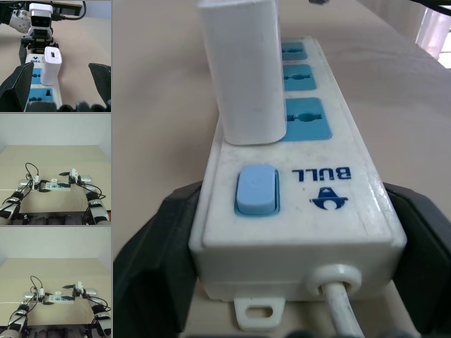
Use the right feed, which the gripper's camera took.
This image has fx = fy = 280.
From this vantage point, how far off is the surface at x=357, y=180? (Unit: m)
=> 0.085 m.
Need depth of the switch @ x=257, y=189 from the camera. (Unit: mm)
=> 79 mm.
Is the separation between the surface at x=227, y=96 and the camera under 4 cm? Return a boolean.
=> False
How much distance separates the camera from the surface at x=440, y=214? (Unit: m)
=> 0.074 m.
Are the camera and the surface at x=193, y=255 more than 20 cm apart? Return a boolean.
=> False
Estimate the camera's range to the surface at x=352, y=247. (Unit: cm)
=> 7.1 cm.
